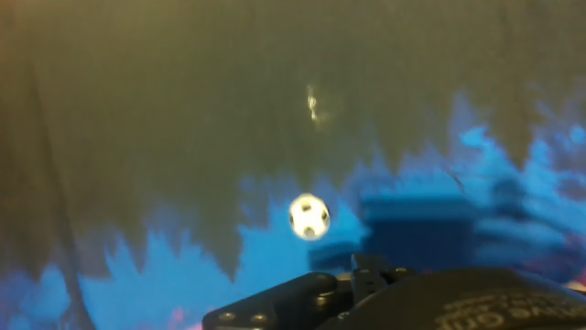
[request] Could you estimate how far the ball located at <309, 217> is from the camera? Roughly is fine.
[reply] 36 centimetres
[request] Measure the width of the ball located at <309, 217> from the image. Roughly is fine.
[reply] 3 centimetres
